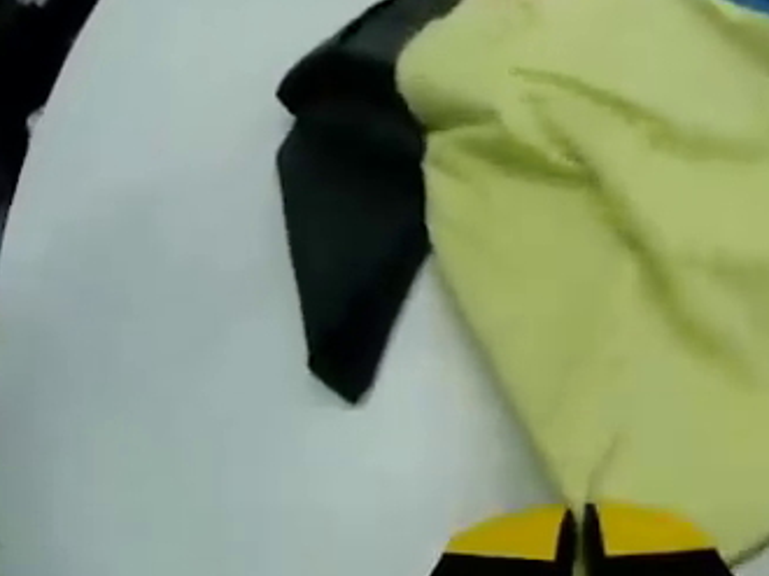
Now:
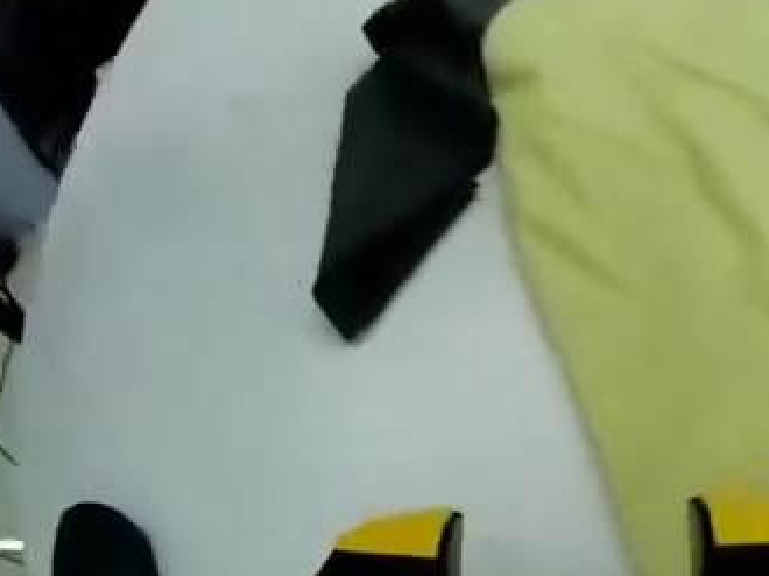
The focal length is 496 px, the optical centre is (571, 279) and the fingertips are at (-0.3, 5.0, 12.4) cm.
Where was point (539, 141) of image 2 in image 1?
[461, 179]
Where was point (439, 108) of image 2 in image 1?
[366, 155]
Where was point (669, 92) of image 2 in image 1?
[581, 118]
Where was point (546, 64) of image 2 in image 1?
[458, 97]
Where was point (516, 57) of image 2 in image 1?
[428, 93]
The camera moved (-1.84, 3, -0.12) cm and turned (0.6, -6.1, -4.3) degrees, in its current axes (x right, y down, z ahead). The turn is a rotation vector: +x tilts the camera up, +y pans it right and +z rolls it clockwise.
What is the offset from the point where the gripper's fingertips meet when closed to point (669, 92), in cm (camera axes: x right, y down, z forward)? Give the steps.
In image 1: (581, 118)
Lens distortion: too large to triangulate
Depth by eye ≈ 24.9 cm
Right of the camera ≈ 5.3 cm
Down from the camera ≈ -10.0 cm
From the fingertips = (right, down, depth) - fingertips = (5.3, -10.0, 24.9) - (-0.3, 5.0, 12.4) = (5.6, -15.0, 12.5) cm
Between the fingers? no
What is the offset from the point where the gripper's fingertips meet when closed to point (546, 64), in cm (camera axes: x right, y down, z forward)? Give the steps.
In image 1: (458, 97)
Lens distortion: too large to triangulate
Depth by eye ≈ 23.6 cm
Right of the camera ≈ -1.3 cm
Down from the camera ≈ -10.9 cm
From the fingertips = (right, down, depth) - fingertips = (-1.3, -10.9, 23.6) - (-0.3, 5.0, 12.4) = (-1.0, -15.9, 11.2) cm
Between the fingers? no
